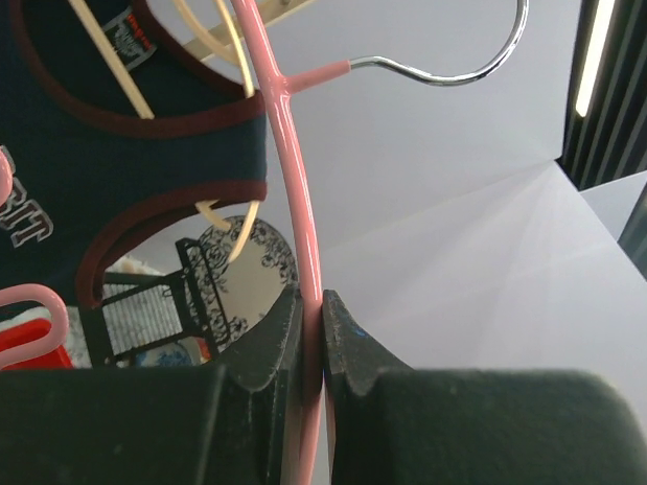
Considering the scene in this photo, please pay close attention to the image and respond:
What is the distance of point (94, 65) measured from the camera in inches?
13.72

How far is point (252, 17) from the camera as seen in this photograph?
0.406 ft

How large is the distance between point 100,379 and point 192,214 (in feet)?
1.21

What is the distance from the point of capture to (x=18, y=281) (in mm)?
397

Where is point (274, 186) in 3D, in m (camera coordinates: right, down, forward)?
(-0.104, -0.118, 0.866)

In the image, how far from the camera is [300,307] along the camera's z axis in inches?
4.95

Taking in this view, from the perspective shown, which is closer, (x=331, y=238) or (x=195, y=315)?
(x=195, y=315)

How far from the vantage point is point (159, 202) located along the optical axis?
1.217 feet

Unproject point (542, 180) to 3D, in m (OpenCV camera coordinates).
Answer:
(0.504, -0.142, 0.943)

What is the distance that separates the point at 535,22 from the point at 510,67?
7.9 centimetres

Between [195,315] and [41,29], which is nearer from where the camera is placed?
[41,29]

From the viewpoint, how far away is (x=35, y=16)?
1.106 feet

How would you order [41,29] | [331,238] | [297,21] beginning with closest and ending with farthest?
[41,29] < [297,21] < [331,238]

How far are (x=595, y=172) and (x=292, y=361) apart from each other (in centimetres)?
390.0

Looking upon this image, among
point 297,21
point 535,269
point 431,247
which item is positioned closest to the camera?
point 297,21

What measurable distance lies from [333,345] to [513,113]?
0.88m

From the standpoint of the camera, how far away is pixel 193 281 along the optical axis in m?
0.65

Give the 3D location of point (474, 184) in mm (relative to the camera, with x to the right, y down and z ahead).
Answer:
(360, -138, 985)

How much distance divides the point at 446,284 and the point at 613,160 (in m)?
2.82

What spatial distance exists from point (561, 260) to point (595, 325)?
142mm

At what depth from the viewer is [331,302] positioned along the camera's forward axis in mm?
124

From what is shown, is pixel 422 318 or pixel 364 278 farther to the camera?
pixel 364 278

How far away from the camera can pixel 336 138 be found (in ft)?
2.61
